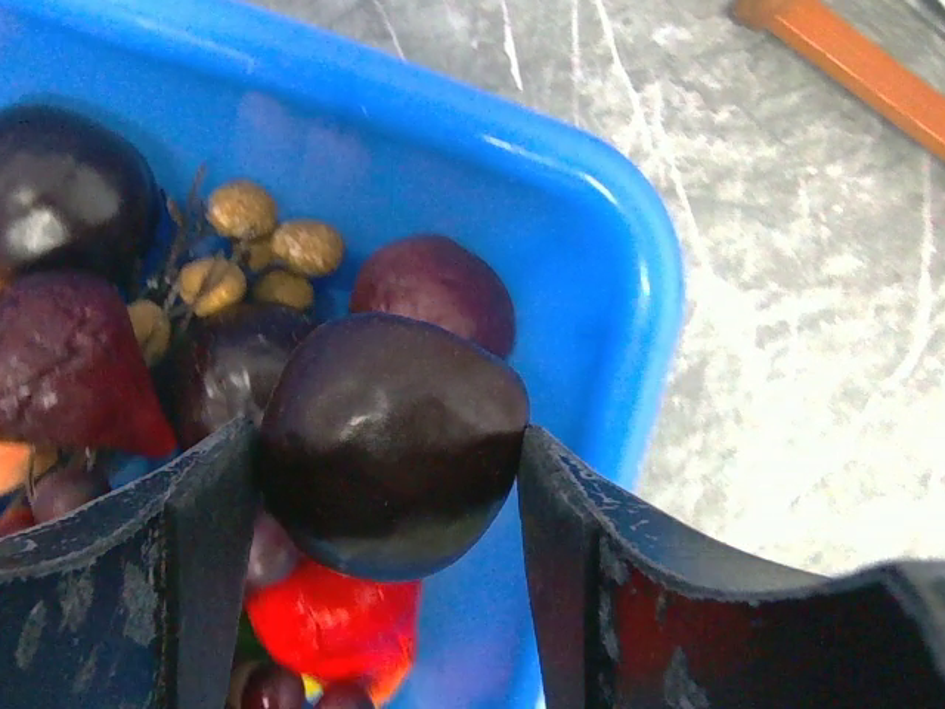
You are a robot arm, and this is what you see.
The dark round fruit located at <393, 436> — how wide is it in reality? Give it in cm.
5.5 centimetres

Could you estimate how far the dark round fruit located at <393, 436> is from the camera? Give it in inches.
4.9 inches

